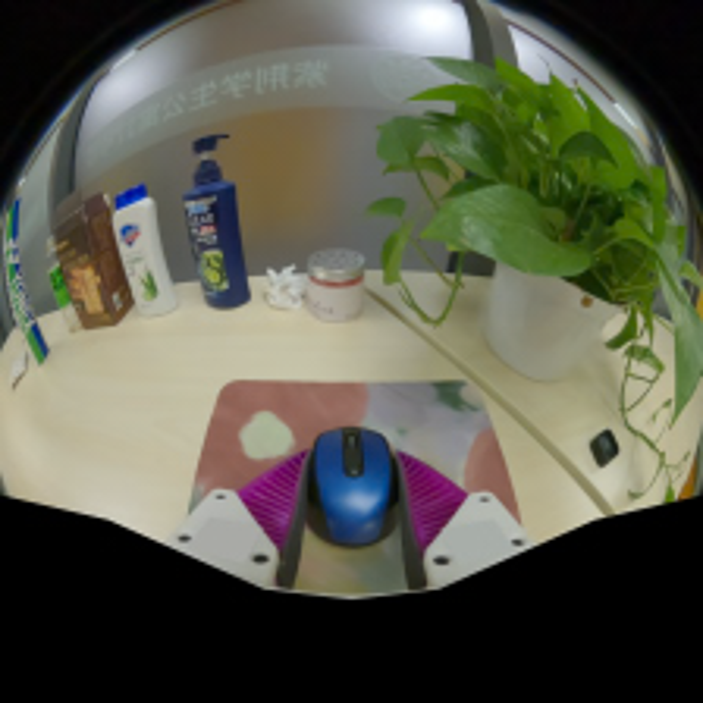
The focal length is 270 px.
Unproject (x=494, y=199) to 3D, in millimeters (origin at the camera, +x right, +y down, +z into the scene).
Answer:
(72, -76, 109)

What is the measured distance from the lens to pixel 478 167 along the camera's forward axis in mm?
141

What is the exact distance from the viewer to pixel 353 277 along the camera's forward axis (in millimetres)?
305

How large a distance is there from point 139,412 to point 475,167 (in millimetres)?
365

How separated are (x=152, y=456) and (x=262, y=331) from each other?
0.19 m

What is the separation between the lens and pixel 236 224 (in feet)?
0.95

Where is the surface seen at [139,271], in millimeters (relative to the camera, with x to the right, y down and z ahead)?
(-298, -111, 285)

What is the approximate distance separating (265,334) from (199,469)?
0.18 metres

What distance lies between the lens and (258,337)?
0.31 meters

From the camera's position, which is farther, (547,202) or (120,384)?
(120,384)

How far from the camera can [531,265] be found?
95mm

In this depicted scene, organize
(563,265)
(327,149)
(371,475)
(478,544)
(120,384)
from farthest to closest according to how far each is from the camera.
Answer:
1. (327,149)
2. (120,384)
3. (371,475)
4. (563,265)
5. (478,544)

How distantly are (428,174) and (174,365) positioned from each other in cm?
49.3

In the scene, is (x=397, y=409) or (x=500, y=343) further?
(x=500, y=343)

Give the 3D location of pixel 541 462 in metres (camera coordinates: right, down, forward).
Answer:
(0.177, 0.105, 0.194)

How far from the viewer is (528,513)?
0.523 ft

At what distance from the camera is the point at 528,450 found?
0.674 feet

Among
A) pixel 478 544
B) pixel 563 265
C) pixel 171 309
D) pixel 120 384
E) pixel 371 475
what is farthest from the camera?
pixel 171 309

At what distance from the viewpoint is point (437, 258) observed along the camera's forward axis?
0.53 meters

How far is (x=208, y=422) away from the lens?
0.22 metres

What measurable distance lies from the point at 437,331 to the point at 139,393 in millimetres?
363

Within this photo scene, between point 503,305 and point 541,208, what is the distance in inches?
6.19

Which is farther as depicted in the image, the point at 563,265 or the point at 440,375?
the point at 440,375
